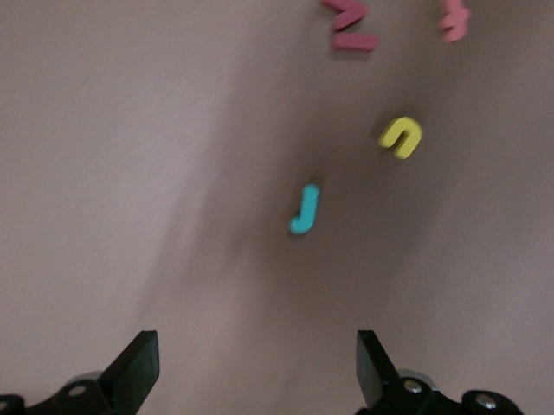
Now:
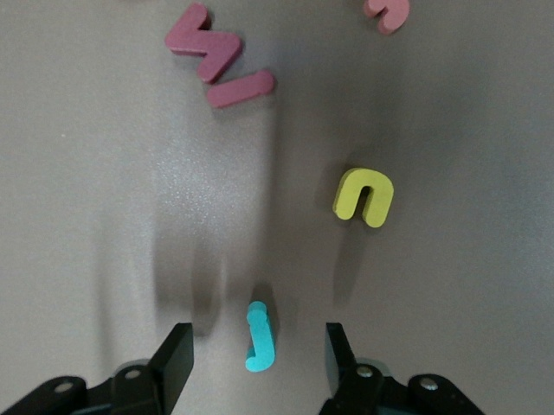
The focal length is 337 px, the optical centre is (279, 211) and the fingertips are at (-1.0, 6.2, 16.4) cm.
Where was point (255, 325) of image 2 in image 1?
[307, 199]
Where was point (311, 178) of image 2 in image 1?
[372, 115]
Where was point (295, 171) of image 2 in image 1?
[364, 107]
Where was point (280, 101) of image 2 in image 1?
[373, 60]
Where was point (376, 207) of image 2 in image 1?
[406, 146]
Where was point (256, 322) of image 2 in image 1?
[308, 197]
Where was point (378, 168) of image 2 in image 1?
[417, 120]
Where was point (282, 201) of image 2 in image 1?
[348, 125]
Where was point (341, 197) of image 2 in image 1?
[387, 133]
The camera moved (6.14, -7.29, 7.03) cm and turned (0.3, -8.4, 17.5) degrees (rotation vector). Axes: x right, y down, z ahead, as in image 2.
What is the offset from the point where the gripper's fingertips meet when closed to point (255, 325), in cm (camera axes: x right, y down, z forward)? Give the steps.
Same point in image 1: (307, 199)
Lens distortion: small
With the camera's turn undone = (307, 199) rotated by (-0.3, 8.4, -17.5) degrees = (352, 185)
Disparity in y = 185 - 325 = -140 px
Pixels from centre = 185 - 211 = -26 px
Depth = (focal length * move down - pixels from centre * move ahead) / disparity = (337 * (-7.29) - (-26) * 7.03) / (-140) = (-2456.73 - (-182.78)) / (-140) = -2273.95 / (-140) = 16.2 cm
Right of the camera = (x - centre x) * depth / focal length = (255 - 279) * 16.2 / 337 = -1.2 cm
Down from the camera = (y - centre y) * depth / focal length = (325 - 211) * 16.2 / 337 = 5.5 cm
Offset = (right, down, depth) - fingertips = (-1.2, 5.5, 16.2) - (-1.0, 6.2, 16.4) = (-0.2, -0.7, -0.2) cm
Between the fingers? yes
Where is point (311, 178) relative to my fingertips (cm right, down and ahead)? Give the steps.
Same point in image 1: (372, 115)
Lens distortion: small
With the camera's turn undone = (372, 115) rotated by (-0.3, 8.4, -17.5) degrees = (391, 80)
Disparity in y = 80 - 178 = -98 px
Pixels from centre = 80 - 211 = -131 px
Depth = (focal length * move down - pixels from centre * move ahead) / disparity = (337 * (-7.29) - (-131) * 7.03) / (-98) = (-2456.73 - (-920.93)) / (-98) = -1535.8 / (-98) = 15.7 cm
Right of the camera = (x - centre x) * depth / focal length = (311 - 279) * 15.7 / 337 = 1.5 cm
Down from the camera = (y - centre y) * depth / focal length = (178 - 211) * 15.7 / 337 = -1.5 cm
Offset = (right, down, depth) - fingertips = (1.5, -1.5, 15.7) - (-1.0, 6.2, 16.4) = (2.5, -7.7, -0.7) cm
Between the fingers? no
